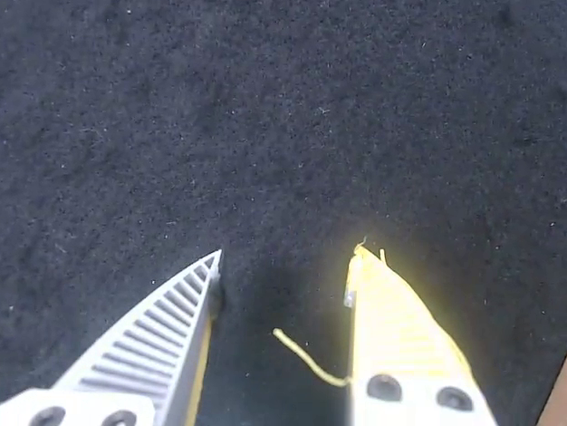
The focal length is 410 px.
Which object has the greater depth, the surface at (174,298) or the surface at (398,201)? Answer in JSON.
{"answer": "surface at (398,201)"}
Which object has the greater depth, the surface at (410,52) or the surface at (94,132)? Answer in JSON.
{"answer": "surface at (410,52)"}
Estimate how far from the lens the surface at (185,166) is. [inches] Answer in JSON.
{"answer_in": 6.3}
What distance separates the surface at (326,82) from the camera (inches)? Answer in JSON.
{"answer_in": 6.9}
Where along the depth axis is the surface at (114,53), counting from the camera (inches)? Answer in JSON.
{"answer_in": 6.5}
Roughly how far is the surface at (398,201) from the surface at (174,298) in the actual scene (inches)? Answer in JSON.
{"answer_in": 4.0}
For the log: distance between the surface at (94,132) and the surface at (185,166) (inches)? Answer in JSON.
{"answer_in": 1.5}
